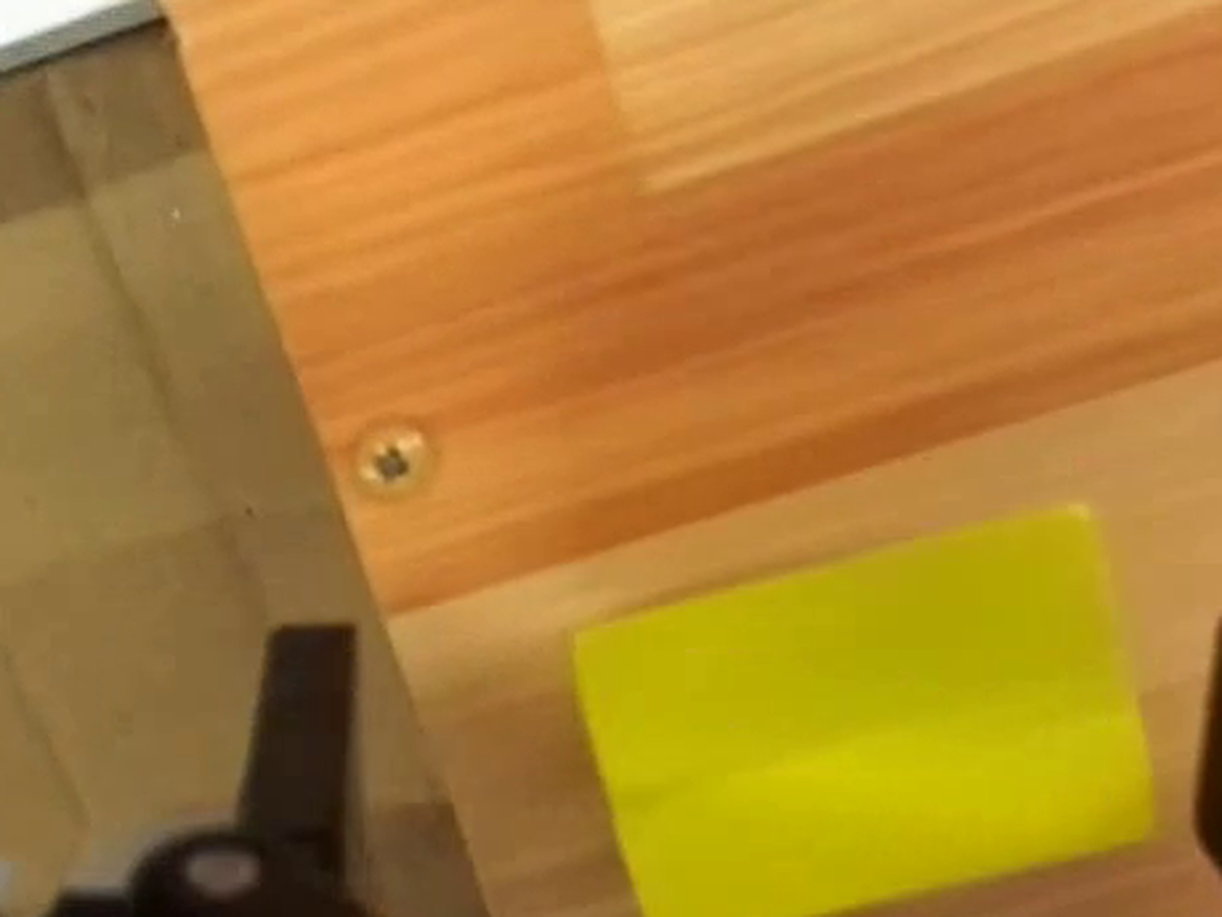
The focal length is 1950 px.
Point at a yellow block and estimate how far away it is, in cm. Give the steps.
Pixel: (867, 724)
Edges: (606, 797), (1130, 666)
Apparent size = sqrt((1130 - 606)**2 + (797 - 666)**2) = 540 px
Physical size ~ 5.3 cm
Depth = focal length * physical size / apparent size = 1950 * 5.3 / 540 = 19.1 cm
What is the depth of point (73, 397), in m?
0.28
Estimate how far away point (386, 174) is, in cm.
18.4
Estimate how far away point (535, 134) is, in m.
0.18
